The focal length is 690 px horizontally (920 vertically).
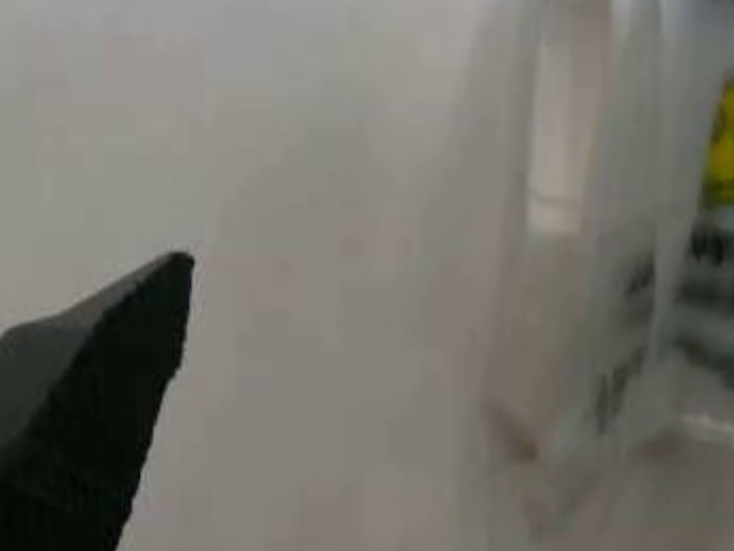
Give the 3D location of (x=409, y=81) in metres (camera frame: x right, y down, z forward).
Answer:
(0.027, -0.090, 0.428)

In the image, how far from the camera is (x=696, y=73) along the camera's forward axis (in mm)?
359

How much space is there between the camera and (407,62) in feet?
1.392

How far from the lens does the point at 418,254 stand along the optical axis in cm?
46.4

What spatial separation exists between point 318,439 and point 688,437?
0.282 meters

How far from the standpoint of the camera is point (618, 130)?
33.1cm

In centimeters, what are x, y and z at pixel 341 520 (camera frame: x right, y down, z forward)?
(-1.9, 14.2, 53.0)

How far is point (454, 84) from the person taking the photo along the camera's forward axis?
429mm

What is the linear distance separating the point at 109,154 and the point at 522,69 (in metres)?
0.262

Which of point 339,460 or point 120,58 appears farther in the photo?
point 339,460

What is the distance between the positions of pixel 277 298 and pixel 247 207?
2.06 inches

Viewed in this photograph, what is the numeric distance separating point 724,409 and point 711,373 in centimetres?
2.5

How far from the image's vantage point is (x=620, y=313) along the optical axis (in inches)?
15.03

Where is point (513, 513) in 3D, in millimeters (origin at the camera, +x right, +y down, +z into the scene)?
(116, 141, 533)

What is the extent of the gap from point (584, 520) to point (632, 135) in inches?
11.20

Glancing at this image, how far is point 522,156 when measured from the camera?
0.445 metres

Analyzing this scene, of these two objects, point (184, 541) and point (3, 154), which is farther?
point (184, 541)

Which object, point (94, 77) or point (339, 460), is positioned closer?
point (94, 77)

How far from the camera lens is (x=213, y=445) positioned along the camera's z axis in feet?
1.659

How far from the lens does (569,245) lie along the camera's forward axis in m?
0.369

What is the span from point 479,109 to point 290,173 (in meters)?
0.125
